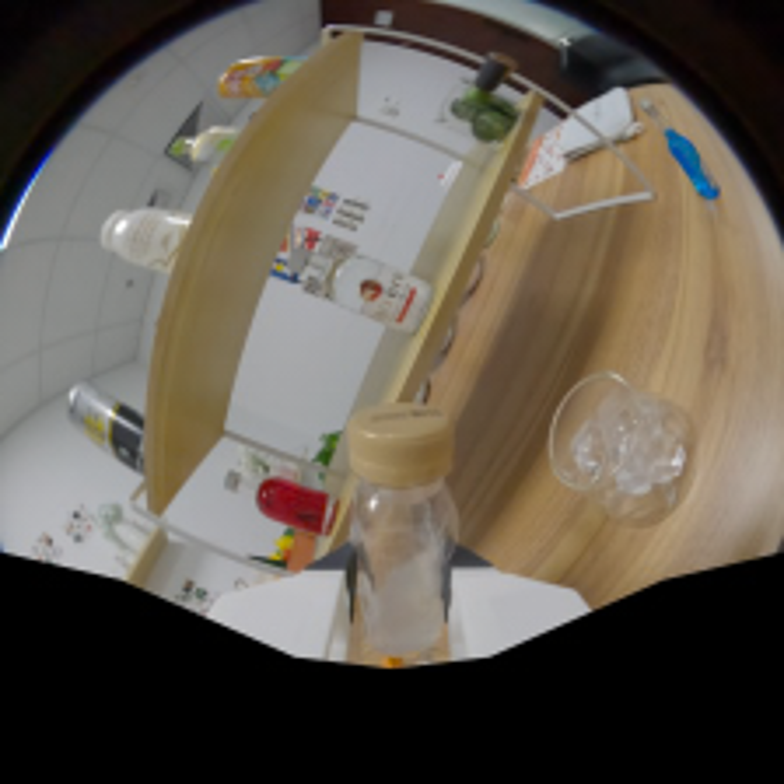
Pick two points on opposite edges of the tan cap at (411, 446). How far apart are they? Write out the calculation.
True size ≈ 3.1 cm
Opposite edges: (348, 446), (453, 446)
Apparent size = 453 - 348 = 105 px
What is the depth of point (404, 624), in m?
0.101
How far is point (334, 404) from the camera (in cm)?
211.8
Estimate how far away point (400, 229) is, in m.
1.803
